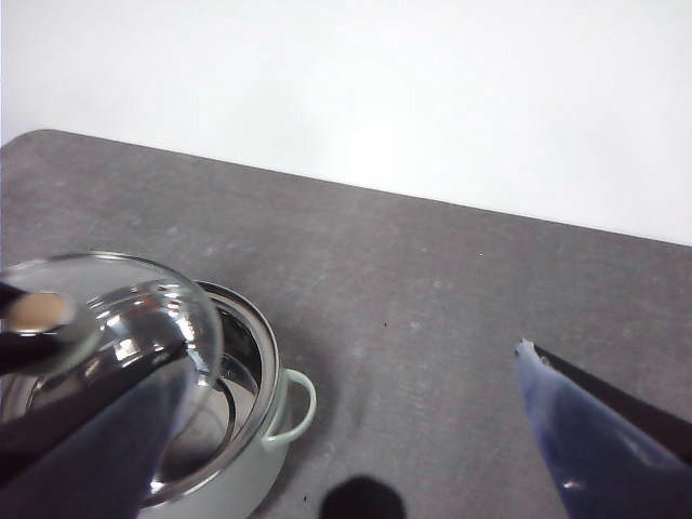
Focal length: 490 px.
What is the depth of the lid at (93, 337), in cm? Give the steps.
Real size ≈ 17.4 cm
Edge pixels: (22, 336), (221, 339)
Apparent size = sqrt((221 - 22)^2 + (339 - 336)^2) = 199 px
Distance from the camera = focal length * real size / apparent size = 490 * 17.4 / 199 = 42.8 cm
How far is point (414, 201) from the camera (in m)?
0.844
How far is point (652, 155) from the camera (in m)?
0.702
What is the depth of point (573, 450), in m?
0.104
